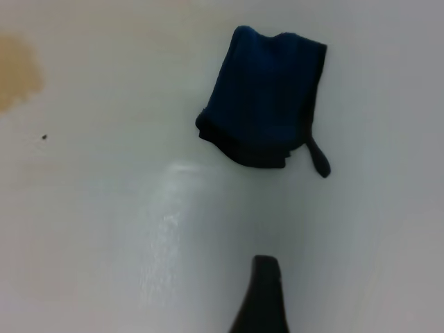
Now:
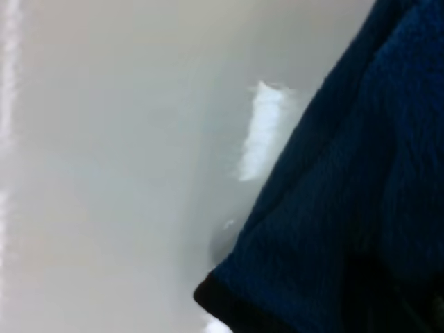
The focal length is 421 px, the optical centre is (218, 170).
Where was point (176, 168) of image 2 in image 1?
[147, 98]
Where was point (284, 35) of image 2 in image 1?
[179, 56]
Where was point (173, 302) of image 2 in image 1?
[147, 148]
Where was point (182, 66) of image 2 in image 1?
[148, 66]
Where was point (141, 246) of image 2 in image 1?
[135, 127]
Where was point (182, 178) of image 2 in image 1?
[150, 101]
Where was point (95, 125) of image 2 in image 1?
[119, 85]
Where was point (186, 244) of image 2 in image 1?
[151, 125]
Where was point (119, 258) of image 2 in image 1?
[127, 133]
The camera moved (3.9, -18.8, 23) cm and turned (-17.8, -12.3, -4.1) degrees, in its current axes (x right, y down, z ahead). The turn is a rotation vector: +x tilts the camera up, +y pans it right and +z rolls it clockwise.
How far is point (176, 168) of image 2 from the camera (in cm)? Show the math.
In image 1: (147, 98)
Lens distortion: small
With the camera's turn undone = (147, 98) rotated by (17.8, 12.3, 4.1) degrees = (247, -50)
Parallax in y = -50 - 168 = -218 px
Pixels from centre = -50 - 170 = -220 px
Depth = (focal length · move down - pixels from centre · move ahead) / parallax = (421 · (-18.8) - (-220) · 23) / (-218) = (-7914.8 - (-5060)) / (-218) = -2854.8 / (-218) = 13.1 cm
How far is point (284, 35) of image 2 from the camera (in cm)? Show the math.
In image 1: (179, 56)
Lens distortion: small
With the camera's turn undone = (179, 56) rotated by (17.8, 12.3, 4.1) degrees = (286, -104)
Parallax in y = -104 - 35 = -139 px
Pixels from centre = -104 - 170 = -274 px
Depth = (focal length · move down - pixels from centre · move ahead) / parallax = (421 · (-18.8) - (-274) · 23) / (-139) = (-7914.8 - (-6302)) / (-139) = -1612.8 / (-139) = 11.6 cm
